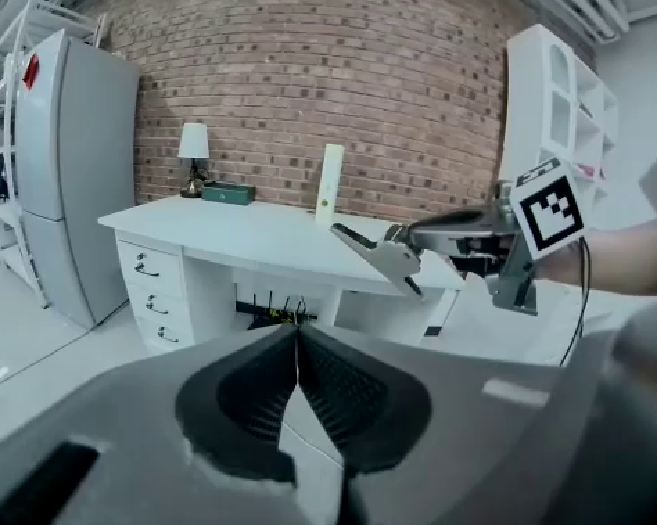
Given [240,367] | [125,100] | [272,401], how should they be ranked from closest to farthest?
1. [240,367]
2. [272,401]
3. [125,100]

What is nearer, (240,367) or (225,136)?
(240,367)

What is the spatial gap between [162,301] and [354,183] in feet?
3.350

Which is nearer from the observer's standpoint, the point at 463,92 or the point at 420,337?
the point at 420,337

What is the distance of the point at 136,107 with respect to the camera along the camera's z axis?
71.3cm

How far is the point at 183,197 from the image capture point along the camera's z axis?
87.0 cm

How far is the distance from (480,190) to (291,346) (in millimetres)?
1385

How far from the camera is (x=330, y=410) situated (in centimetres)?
9.4

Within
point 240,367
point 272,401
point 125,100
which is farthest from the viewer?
point 125,100

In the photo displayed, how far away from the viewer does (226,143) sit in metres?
0.885

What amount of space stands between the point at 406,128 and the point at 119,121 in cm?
153.1

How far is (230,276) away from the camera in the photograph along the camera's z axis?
111.6cm

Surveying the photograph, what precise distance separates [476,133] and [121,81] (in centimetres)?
194.8

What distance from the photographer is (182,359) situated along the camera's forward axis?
0.218 ft

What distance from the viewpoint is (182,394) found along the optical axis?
4.9cm

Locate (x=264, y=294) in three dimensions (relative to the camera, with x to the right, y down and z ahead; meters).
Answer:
(-0.392, 0.205, 1.262)

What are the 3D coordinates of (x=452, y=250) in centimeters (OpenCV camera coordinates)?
(14.4, -1.1, 23.1)

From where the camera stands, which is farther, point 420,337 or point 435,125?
point 435,125

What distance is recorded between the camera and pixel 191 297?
692mm

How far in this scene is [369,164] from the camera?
3.204ft

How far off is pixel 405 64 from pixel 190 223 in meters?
1.234

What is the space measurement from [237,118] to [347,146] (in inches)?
22.96

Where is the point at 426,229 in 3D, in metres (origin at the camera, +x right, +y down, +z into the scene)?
(0.119, -0.037, 0.245)
